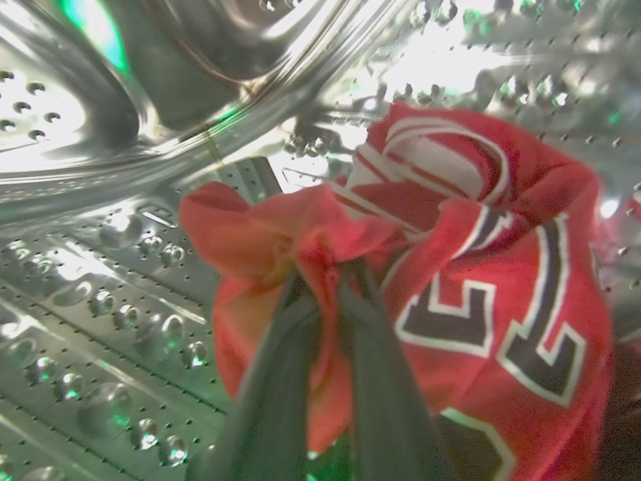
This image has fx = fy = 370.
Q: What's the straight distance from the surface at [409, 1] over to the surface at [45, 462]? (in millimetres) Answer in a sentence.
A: The real-world distance between the surface at [409, 1] and the surface at [45, 462] is approximately 355 millimetres.
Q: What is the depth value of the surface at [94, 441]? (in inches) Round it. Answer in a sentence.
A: Relative to the camera, the surface at [94, 441] sits at a depth of 8 inches.
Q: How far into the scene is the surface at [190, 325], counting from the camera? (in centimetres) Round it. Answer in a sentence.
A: From where the picture was taken, the surface at [190, 325] is about 24 centimetres away.
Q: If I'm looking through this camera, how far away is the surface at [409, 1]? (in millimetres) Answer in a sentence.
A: The camera is separated from the surface at [409, 1] by 257 millimetres.
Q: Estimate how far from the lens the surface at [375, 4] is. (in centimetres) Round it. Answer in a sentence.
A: From the lens, the surface at [375, 4] is about 27 centimetres away.
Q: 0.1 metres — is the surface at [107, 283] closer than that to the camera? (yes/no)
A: no
